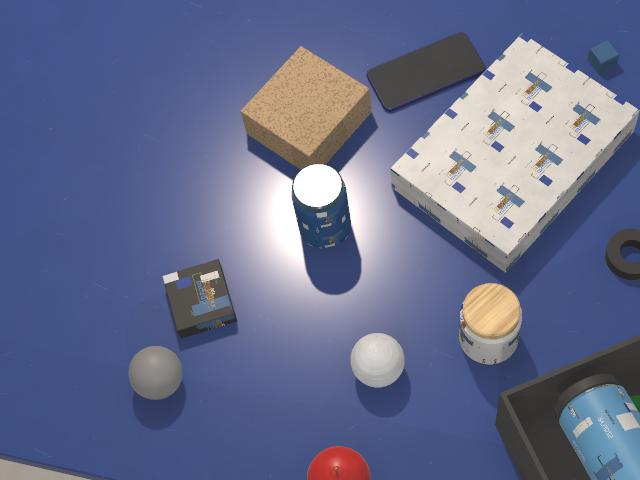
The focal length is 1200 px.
Could you estimate how far the spot at pixel (428, 207) is from the camera? [meters] Roughly is fine.
Answer: About 1.6 m
For the log: distance between the box at (199, 298) and the block at (603, 57)? [meters] Roughly is fine.
Answer: About 0.6 m
Please tell me the depth of the box at (199, 298) as seen from the camera. [meters] Roughly is fine.
Answer: About 1.5 m
What's the as-the-crow-flies distance from the spot at pixel (346, 128) to the ball at (377, 360)? [meters] Roughly is fine.
Answer: About 0.4 m
What is the distance between the camera and the ball at (377, 360)? [meters] Roughly is fine.
Answer: About 1.4 m
